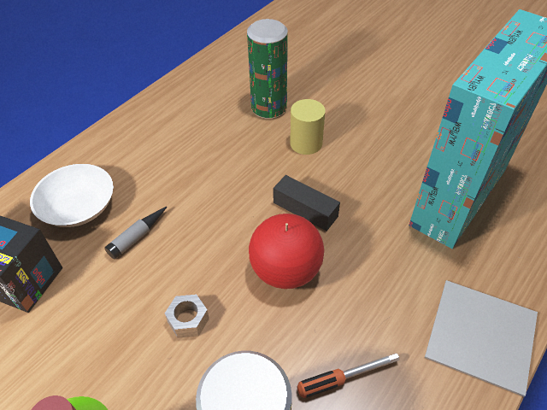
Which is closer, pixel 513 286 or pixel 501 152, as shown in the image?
pixel 501 152

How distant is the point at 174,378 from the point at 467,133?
373 mm

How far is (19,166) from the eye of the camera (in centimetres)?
191.0

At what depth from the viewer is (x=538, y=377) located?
54.78 inches

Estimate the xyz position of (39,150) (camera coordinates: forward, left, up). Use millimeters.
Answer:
(1963, 881, 205)

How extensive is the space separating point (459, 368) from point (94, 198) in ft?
1.546

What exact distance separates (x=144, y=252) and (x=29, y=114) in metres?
1.746

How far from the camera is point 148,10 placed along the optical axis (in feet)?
8.486

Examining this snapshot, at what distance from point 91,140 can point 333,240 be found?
376mm

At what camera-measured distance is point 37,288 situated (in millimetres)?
568

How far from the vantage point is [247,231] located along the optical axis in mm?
634

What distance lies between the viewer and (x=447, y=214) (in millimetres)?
582

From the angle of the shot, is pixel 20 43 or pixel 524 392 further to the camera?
pixel 20 43

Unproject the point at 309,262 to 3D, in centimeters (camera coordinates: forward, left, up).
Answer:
(53.7, -3.7, -5.9)

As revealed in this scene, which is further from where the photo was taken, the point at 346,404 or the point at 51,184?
the point at 51,184

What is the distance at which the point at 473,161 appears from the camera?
0.513 meters

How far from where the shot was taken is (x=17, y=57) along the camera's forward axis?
234.6 centimetres

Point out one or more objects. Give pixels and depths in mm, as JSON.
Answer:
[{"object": "cylinder", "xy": [307, 126], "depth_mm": 678}, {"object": "can", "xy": [267, 67], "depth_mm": 691}]
